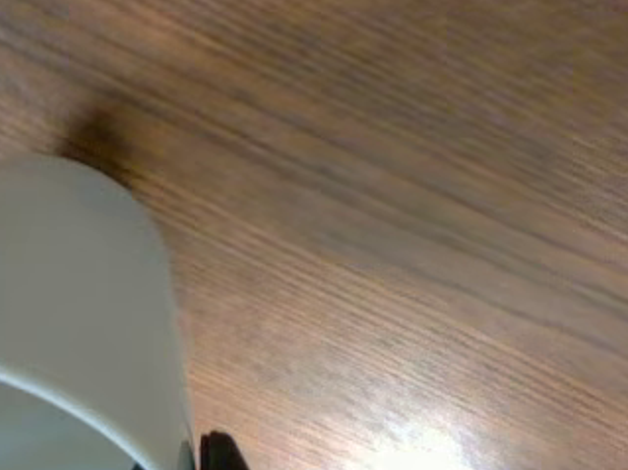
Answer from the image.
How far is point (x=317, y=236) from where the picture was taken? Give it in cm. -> 16.9 centimetres
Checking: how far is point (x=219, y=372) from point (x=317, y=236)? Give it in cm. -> 5.0 centimetres
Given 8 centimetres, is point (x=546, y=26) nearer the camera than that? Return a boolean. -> false
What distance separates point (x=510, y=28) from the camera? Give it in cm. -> 15.3 centimetres
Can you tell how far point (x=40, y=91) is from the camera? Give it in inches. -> 5.8 inches
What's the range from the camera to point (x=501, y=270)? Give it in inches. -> 6.9 inches
